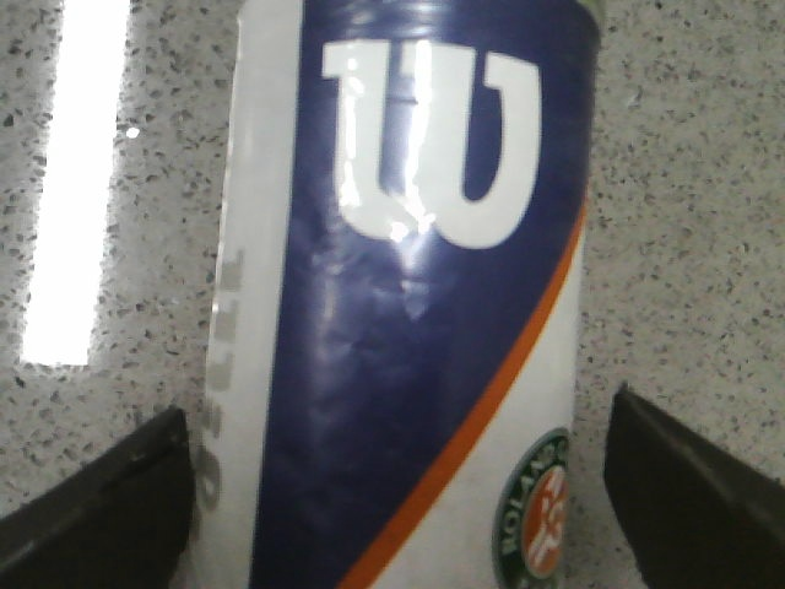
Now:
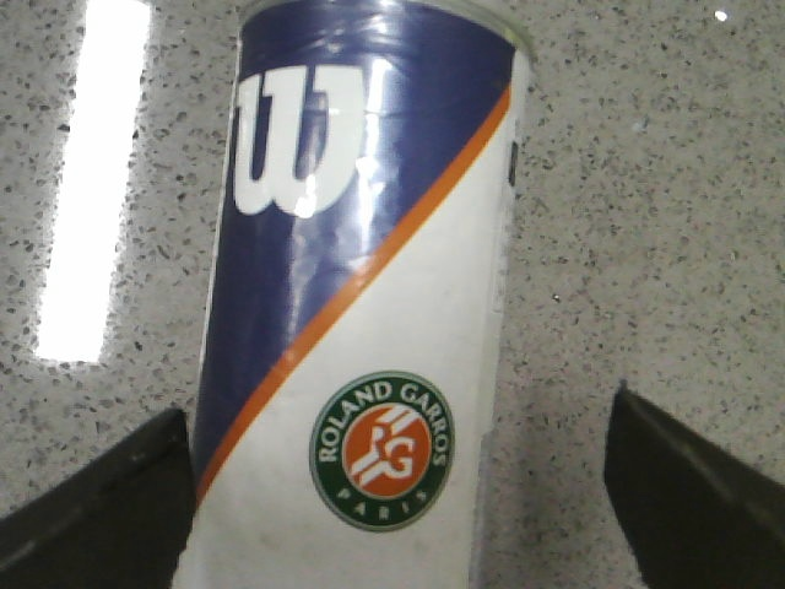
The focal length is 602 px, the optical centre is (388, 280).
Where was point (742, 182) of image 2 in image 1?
[752, 162]
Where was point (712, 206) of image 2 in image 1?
[717, 192]
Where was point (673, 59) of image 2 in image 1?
[670, 19]
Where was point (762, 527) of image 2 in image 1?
on the gripper
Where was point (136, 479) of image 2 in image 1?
on the gripper
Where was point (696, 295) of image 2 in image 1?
[700, 295]
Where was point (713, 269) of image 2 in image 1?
[720, 265]
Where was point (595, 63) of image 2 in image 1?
hidden
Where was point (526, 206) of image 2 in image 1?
hidden
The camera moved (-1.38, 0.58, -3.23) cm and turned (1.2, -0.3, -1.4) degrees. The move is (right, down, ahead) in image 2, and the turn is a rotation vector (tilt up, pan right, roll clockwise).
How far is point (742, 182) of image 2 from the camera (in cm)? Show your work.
Same point in image 1: (752, 162)
Lens distortion: small
With the camera's turn undone = (752, 162) rotated by (-1.2, 0.3, 1.4) degrees = (758, 184)
Shift in x = 758 − 742 = 16 px
Pixels from centre = 758 − 388 = 370 px
Depth = (focal length × move right − pixels from centre × move ahead) / shift = (602 × (-1.38) − 370 × (-3.23)) / 16 = (-830.76 − (-1195.1)) / 16 = 364.34 / 16 = 22.8 cm
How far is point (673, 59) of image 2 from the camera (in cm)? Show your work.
Same point in image 1: (670, 19)
Lens distortion: small
With the camera's turn undone = (670, 19) rotated by (-1.2, 0.3, 1.4) degrees = (677, 40)
Shift in y = 40 − 59 = -19 px
Pixels from centre = 40 − 280 = -240 px
Depth = (focal length × move down − pixels from centre × move ahead) / shift = (602 × 0.58 − (-240) × (-3.23)) / (-19) = (349.16 − 775.2) / (-19) = -426.04 / (-19) = 22.4 cm
